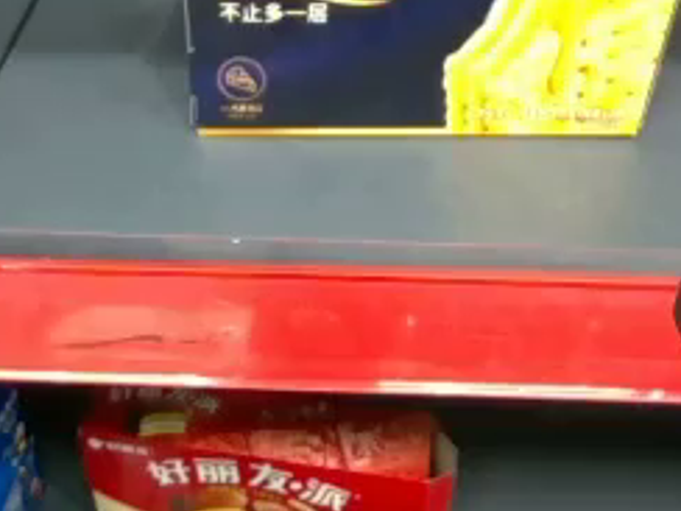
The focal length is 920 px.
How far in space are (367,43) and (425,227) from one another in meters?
0.070

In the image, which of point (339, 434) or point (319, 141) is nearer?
point (319, 141)

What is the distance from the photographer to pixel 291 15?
0.318 meters

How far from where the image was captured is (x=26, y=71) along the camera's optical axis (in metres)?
0.376

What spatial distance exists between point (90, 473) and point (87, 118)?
36.6 centimetres

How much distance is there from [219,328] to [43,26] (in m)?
0.191

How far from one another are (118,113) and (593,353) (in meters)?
0.196

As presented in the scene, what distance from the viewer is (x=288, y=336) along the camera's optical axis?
0.299 m

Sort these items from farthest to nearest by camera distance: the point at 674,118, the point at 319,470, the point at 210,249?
the point at 319,470
the point at 674,118
the point at 210,249

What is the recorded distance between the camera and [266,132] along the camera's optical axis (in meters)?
0.346

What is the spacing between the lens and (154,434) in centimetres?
61.6

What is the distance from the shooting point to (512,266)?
0.305 metres

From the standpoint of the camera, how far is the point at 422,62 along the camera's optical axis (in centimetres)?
33.3

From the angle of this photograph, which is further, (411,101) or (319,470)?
(319,470)

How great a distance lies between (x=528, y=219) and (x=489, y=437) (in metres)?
0.475

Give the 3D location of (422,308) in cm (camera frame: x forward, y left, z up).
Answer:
(29.8, -2.6, -1.7)

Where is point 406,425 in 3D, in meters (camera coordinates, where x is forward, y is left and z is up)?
(0.620, -0.043, -0.116)

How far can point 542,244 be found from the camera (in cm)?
30.6

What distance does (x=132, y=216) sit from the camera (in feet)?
1.000

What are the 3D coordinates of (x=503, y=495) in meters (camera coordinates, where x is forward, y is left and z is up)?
(0.724, -0.127, -0.190)

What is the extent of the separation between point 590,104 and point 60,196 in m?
0.194

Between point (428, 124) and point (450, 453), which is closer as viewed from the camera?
point (428, 124)

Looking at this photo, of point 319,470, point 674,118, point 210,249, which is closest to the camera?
point 210,249
